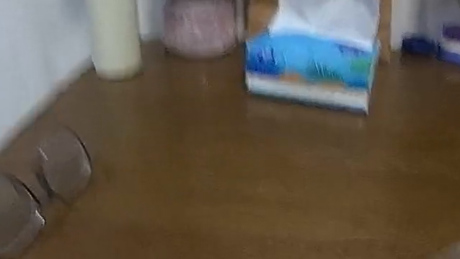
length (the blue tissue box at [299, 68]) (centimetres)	13
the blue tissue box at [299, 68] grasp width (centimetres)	7
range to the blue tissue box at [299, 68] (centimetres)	45
